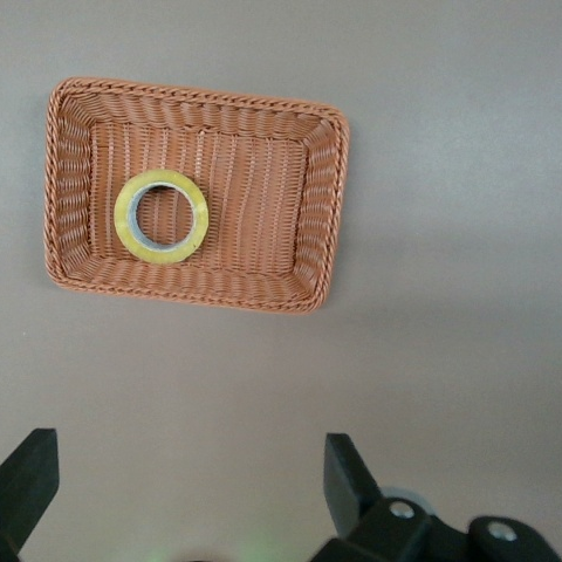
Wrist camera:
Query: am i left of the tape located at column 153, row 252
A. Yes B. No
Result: B
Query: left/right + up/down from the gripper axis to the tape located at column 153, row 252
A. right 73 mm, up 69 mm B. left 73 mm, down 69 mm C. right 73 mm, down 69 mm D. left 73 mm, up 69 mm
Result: D
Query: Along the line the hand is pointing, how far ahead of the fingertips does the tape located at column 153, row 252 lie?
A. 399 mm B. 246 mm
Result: A
